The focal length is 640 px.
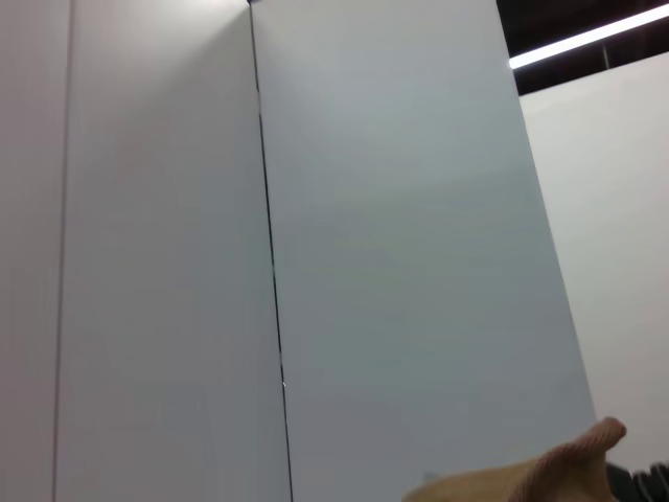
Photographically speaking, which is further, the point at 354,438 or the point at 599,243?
the point at 599,243

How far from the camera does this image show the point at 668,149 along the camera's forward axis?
7.416 ft

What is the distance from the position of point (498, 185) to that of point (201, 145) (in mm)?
394

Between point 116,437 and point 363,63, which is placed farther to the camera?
point 363,63

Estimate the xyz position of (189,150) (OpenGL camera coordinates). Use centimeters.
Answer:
(-17.2, 13.0, -79.8)

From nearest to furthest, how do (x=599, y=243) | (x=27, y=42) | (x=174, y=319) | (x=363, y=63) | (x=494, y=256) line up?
(x=27, y=42) < (x=174, y=319) < (x=494, y=256) < (x=363, y=63) < (x=599, y=243)

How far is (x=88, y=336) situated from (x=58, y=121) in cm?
20.2

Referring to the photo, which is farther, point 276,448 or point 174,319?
point 276,448

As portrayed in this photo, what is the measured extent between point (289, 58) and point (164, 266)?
46.4cm

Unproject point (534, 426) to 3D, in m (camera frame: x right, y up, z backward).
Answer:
(0.245, -0.204, -0.760)

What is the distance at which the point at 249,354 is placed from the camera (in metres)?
0.827

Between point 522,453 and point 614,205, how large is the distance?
1669 mm

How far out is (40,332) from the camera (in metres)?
0.536

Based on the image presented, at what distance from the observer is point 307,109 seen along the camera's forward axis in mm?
982

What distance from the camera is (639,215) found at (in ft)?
7.059

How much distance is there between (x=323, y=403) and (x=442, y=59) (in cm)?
51.3

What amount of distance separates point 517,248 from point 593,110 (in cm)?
184.4

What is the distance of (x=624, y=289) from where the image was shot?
6.807 feet

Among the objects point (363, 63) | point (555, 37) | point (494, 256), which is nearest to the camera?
point (494, 256)

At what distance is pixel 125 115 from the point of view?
69.5 centimetres

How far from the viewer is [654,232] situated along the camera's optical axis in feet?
6.947

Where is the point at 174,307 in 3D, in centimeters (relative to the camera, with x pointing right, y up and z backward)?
(-17.0, -6.0, -70.6)

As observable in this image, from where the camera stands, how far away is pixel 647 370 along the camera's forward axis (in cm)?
197.8
